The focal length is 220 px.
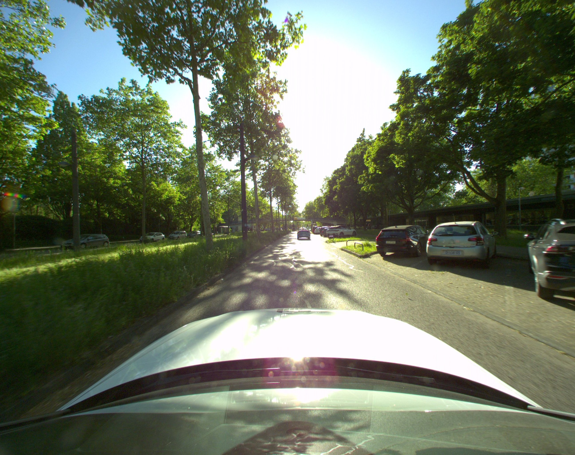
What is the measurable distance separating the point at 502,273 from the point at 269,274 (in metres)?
6.79

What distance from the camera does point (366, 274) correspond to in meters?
6.97

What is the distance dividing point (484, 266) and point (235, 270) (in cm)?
832

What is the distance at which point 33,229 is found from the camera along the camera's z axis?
2599 cm

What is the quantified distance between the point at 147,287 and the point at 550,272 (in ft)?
24.3

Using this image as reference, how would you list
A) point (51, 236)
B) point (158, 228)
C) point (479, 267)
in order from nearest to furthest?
point (479, 267)
point (51, 236)
point (158, 228)

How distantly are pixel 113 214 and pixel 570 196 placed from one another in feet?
197

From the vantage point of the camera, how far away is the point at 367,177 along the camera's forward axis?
25382mm

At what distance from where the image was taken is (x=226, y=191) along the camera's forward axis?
4341 cm

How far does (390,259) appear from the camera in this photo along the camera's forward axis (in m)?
9.54

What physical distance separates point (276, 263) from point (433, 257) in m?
5.93

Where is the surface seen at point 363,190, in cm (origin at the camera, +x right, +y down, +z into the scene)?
(878, -421, 2608)

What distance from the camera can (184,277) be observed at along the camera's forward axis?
4.08 metres

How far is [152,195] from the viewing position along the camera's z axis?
3291 cm

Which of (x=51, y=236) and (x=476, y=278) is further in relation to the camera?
(x=51, y=236)

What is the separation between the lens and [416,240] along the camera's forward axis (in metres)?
9.53

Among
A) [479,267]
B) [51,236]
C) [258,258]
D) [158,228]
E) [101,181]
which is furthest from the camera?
[158,228]

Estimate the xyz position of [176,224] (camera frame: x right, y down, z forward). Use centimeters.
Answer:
(-3008, -50, 5625)

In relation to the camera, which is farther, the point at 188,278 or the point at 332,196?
the point at 332,196

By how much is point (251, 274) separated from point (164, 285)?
3.38 metres

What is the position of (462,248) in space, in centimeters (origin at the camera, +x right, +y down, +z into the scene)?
(554, 72, 695)

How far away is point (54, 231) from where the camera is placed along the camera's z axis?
28434mm

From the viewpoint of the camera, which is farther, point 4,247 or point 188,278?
point 4,247
